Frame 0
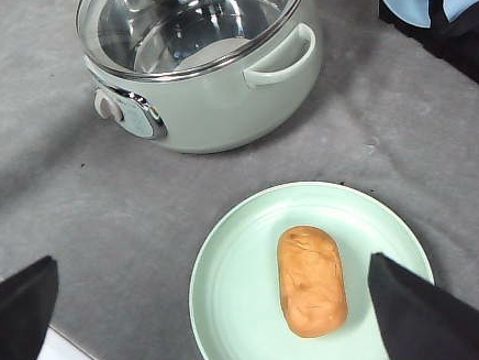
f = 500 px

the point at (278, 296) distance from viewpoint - 439 mm.
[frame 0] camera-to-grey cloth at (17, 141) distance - 618 mm.
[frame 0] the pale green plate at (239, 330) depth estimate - 431 mm.
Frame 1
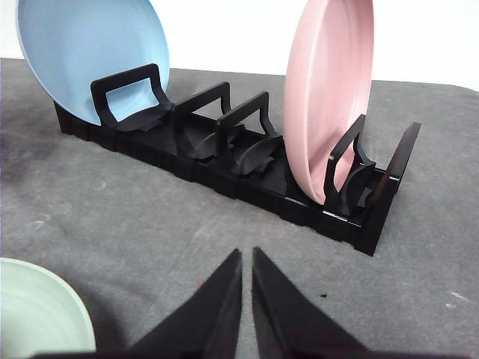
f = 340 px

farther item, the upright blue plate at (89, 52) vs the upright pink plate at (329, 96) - The upright blue plate.
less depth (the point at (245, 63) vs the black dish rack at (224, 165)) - The black dish rack at (224, 165).
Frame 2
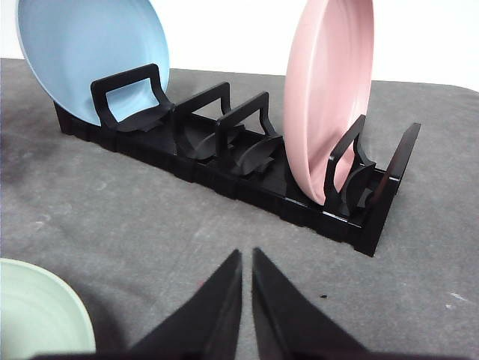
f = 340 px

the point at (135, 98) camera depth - 453 mm.
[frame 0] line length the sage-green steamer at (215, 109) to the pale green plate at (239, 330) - 194 mm.
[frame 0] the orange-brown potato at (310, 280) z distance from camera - 398 mm.
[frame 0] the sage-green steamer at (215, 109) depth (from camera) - 452 mm.
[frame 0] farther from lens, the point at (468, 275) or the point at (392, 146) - The point at (392, 146).
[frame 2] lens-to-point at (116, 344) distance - 212 mm.
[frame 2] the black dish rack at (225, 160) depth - 337 mm.
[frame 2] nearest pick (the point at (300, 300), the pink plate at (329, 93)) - The point at (300, 300).
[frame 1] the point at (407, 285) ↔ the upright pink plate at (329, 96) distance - 188 mm.
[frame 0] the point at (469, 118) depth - 493 mm.
